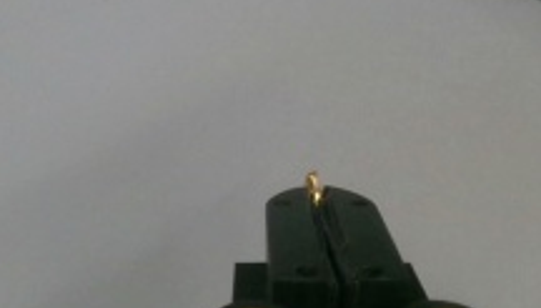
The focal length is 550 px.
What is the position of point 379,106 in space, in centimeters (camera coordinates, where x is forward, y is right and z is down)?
(22.6, 4.4, -1.9)

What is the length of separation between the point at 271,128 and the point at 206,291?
0.073 meters

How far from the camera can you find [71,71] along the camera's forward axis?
0.230 m

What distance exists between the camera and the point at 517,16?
268 millimetres

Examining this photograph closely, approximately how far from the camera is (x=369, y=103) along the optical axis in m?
0.227

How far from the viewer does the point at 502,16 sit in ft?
0.876

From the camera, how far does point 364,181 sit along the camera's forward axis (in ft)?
0.663

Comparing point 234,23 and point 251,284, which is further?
point 234,23

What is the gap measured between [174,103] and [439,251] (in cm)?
11.7

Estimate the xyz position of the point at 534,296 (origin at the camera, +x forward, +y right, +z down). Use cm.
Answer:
(17.7, 8.7, 4.7)

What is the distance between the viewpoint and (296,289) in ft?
0.256

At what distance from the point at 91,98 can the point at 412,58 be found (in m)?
0.138

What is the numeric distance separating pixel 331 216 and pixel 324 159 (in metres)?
0.111

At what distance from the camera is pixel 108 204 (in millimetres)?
190

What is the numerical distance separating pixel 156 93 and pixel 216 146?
0.123ft

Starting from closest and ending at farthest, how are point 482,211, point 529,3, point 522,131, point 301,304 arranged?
1. point 301,304
2. point 482,211
3. point 522,131
4. point 529,3

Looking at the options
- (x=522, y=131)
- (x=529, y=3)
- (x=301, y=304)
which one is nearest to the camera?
(x=301, y=304)

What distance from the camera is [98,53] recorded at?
238 millimetres

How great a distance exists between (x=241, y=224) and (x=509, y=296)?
92 mm

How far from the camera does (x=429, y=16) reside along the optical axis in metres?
0.264

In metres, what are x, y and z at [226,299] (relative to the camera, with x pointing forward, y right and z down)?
(0.170, -0.014, 0.047)

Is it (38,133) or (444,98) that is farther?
(444,98)

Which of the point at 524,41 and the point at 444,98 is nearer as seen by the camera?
the point at 444,98
